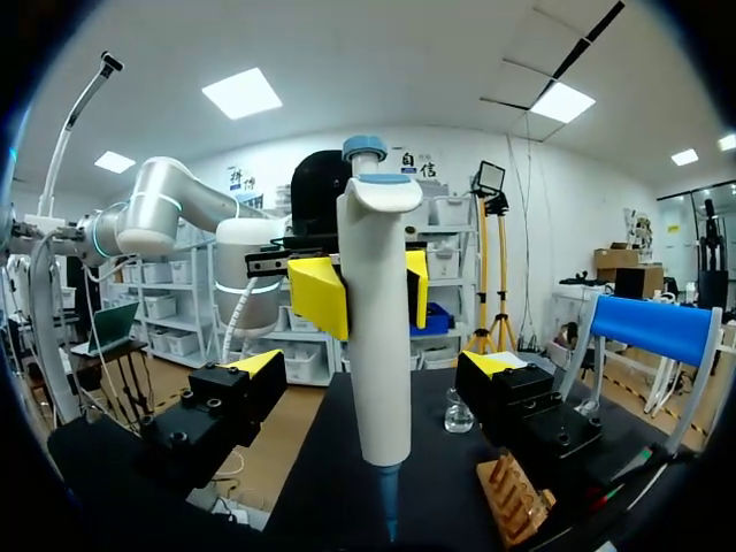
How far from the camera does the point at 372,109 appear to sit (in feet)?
6.76

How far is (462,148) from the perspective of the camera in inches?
91.53

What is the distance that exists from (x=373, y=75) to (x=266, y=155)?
1556mm

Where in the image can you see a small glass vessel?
(459, 412)

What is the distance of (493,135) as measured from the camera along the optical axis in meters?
2.31

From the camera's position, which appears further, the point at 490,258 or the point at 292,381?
the point at 490,258

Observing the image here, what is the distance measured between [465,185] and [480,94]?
994 mm

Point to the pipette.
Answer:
[380,334]

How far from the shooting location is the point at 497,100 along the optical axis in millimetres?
1697

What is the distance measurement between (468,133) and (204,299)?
11.855ft

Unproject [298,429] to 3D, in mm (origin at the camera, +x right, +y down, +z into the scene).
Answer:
(-507, 1086, 1329)

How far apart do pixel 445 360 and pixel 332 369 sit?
0.97 meters

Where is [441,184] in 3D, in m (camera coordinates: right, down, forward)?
(0.698, -0.873, 2.329)

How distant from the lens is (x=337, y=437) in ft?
1.27

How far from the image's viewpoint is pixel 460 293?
89.09 inches

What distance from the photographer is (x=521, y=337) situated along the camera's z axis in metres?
2.28

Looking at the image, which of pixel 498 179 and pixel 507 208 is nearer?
pixel 498 179

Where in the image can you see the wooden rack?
[518,496]

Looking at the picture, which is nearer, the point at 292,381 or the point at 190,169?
the point at 292,381

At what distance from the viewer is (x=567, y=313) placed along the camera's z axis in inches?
85.65
